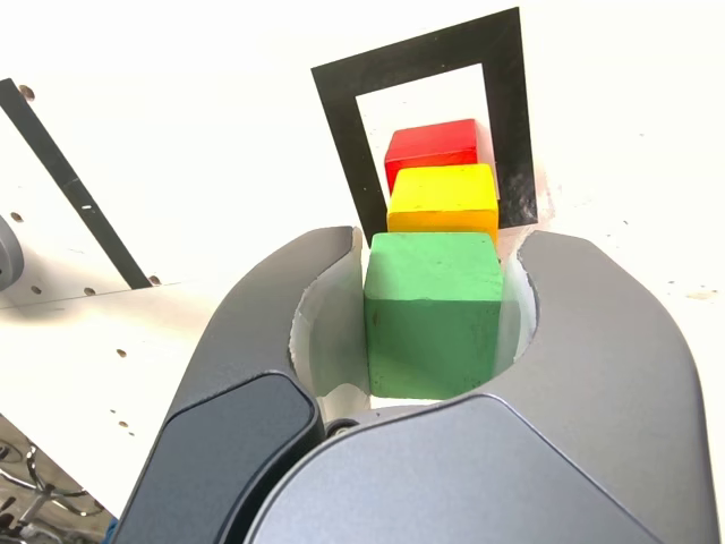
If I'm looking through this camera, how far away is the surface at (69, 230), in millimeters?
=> 306 mm.
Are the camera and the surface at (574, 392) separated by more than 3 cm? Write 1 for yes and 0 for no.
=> 1
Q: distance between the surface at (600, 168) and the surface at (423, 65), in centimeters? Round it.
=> 10 cm.
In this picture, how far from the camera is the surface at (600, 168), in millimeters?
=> 217 mm.
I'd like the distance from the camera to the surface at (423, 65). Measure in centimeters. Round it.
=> 20 cm.
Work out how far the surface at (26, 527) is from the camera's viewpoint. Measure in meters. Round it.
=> 2.12 m.
